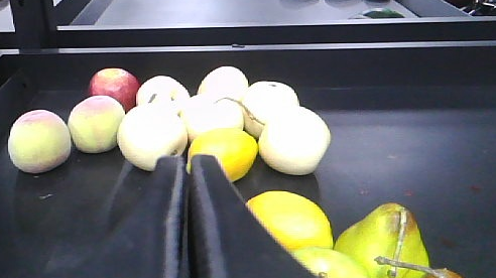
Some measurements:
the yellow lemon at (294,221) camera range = 44 cm
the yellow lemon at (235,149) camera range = 57 cm
